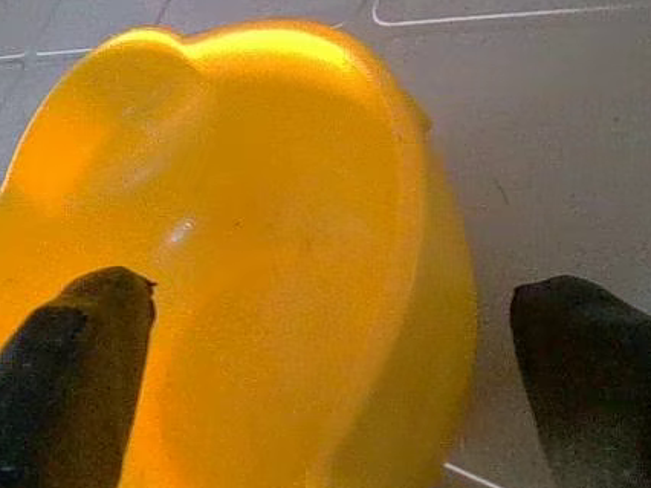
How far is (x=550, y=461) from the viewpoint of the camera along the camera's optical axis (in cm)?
9.0

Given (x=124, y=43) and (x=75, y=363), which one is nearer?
(x=75, y=363)

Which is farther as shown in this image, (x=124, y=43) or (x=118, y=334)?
(x=124, y=43)

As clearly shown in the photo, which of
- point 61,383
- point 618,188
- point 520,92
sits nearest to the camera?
point 61,383

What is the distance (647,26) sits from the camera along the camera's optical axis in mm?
140

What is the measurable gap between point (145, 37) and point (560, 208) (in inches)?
3.73

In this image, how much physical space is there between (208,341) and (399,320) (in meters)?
0.09

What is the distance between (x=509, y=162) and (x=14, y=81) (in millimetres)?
270

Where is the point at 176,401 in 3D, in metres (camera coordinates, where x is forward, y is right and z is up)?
(0.154, -0.038, -0.040)

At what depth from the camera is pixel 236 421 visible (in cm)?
14.4

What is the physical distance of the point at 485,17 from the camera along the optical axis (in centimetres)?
16.6

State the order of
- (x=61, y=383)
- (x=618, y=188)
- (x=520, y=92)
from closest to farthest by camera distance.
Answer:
1. (x=61, y=383)
2. (x=618, y=188)
3. (x=520, y=92)

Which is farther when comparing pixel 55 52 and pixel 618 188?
pixel 55 52

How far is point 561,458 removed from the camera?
0.285 feet

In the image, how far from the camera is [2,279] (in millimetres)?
141

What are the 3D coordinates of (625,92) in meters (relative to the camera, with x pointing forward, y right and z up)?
(0.135, 0.062, 0.031)

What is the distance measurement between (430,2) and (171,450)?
0.459ft

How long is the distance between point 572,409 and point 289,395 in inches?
2.78

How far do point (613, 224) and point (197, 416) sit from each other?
101mm

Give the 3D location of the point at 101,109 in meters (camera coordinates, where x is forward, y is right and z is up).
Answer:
(0.147, -0.054, 0.033)

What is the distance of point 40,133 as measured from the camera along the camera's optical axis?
0.14m

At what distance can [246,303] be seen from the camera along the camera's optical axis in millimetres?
159

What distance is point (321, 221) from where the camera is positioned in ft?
0.50
